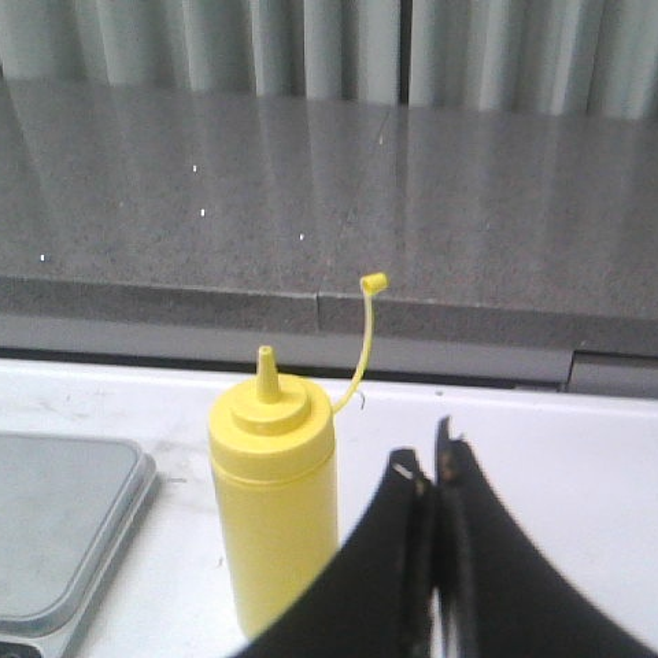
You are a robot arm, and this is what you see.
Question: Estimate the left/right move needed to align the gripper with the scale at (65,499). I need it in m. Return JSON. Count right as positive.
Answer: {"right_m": -0.232}

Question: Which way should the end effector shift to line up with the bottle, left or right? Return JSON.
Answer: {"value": "left"}

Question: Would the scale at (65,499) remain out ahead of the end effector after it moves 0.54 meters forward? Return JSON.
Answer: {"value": false}

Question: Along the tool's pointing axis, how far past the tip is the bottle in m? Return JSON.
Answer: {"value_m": 0.180}

